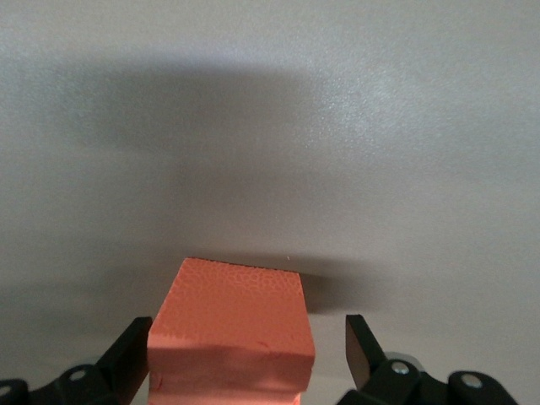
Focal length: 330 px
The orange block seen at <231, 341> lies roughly 1.8 inches from the fingertips.
